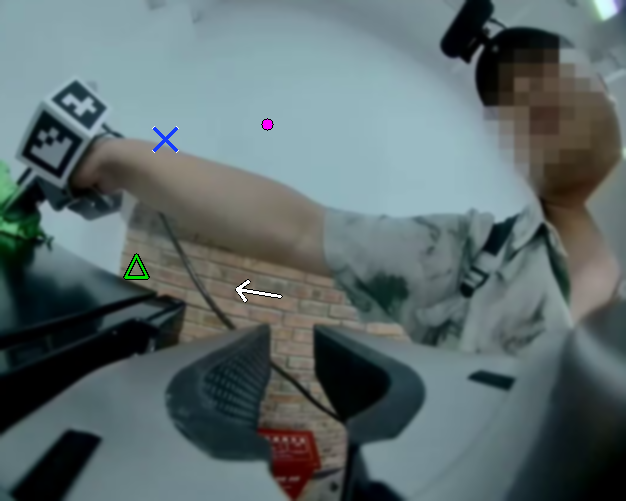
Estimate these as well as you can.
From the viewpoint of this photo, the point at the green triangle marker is 19.3 in away.
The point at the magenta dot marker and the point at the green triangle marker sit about 27.7 in from each other.
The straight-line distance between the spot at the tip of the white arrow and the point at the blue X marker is 22.1 in.
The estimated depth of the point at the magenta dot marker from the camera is 19.2 in.
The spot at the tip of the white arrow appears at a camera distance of 24.0 in.
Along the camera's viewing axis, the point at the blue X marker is 15.1 in out.
